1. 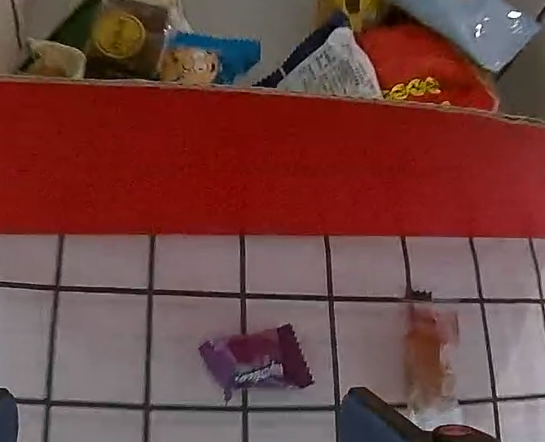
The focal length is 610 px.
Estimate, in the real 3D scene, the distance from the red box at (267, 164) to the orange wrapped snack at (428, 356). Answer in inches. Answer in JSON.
{"estimate_in": 4.4}
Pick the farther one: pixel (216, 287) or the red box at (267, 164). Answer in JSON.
{"estimate": "pixel (216, 287)"}
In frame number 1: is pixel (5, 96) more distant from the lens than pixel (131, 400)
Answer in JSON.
{"estimate": false}
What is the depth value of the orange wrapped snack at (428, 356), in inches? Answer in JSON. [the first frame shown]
{"estimate_in": 9.9}
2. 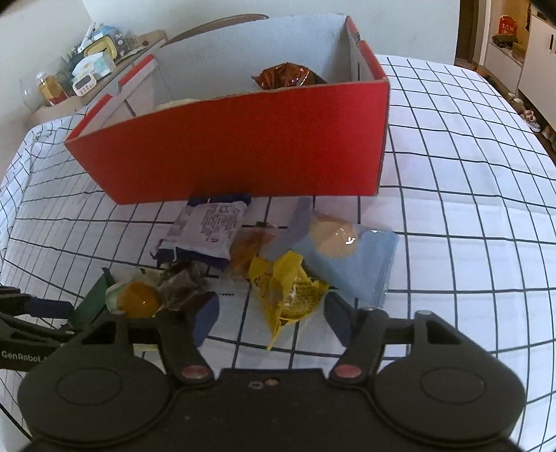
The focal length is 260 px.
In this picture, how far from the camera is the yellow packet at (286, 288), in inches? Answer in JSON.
{"estimate_in": 5.6}
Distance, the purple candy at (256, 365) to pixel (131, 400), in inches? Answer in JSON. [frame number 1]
{"estimate_in": 2.0}
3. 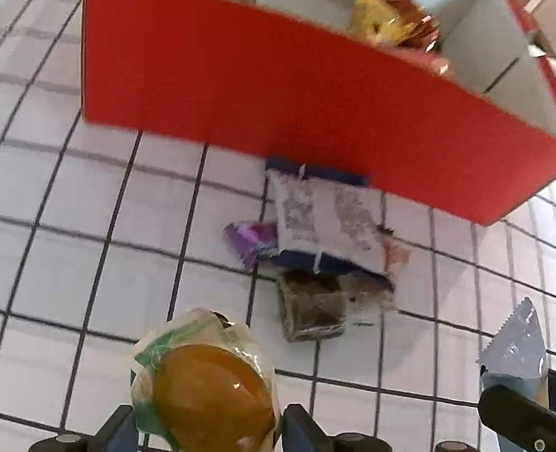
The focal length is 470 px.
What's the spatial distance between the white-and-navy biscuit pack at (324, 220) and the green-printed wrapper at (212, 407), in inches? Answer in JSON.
{"estimate_in": 5.1}
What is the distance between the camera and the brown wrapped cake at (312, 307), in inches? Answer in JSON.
{"estimate_in": 8.5}
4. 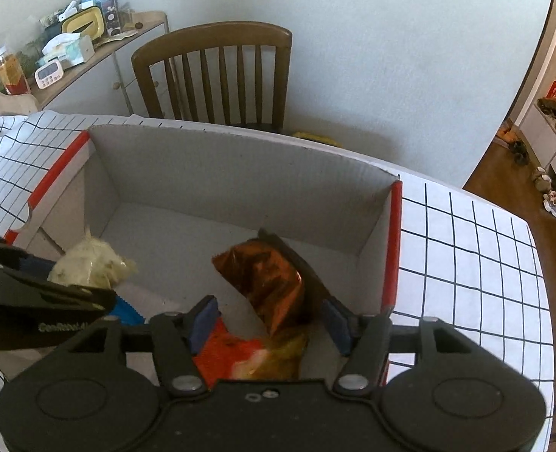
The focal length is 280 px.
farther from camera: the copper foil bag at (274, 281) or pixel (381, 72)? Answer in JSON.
{"estimate": "pixel (381, 72)"}
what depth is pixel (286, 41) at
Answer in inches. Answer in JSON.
{"estimate_in": 26.4}
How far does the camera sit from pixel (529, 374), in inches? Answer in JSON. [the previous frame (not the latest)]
{"estimate_in": 7.0}
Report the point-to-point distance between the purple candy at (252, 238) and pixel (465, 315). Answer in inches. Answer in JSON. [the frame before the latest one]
{"estimate_in": 5.9}
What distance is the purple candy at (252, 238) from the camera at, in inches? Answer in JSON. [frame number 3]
{"estimate_in": 9.2}
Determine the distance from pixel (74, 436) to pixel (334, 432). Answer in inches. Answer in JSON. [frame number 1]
{"estimate_in": 4.1}
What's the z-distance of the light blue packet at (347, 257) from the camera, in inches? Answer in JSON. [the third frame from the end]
{"estimate_in": 6.7}
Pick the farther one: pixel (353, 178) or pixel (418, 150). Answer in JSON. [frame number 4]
{"estimate": "pixel (418, 150)"}
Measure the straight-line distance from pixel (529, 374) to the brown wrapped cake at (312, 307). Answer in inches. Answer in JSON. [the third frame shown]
{"estimate_in": 4.2}
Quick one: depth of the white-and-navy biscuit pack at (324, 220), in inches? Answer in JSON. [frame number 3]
{"estimate_in": 9.5}
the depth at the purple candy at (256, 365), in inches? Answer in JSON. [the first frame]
{"estimate_in": 9.0}
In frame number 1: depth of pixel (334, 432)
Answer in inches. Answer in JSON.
{"estimate_in": 9.4}
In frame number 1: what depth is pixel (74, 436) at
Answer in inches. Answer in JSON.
{"estimate_in": 8.3}
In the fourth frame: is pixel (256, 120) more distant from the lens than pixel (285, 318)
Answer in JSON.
{"estimate": true}
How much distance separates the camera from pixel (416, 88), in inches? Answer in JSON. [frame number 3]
{"estimate_in": 8.1}
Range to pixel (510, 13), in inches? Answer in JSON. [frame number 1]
{"estimate_in": 10.6}
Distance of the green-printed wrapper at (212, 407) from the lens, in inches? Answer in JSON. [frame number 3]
{"estimate_in": 5.3}
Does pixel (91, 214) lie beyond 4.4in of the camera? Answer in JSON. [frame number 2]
{"estimate": true}
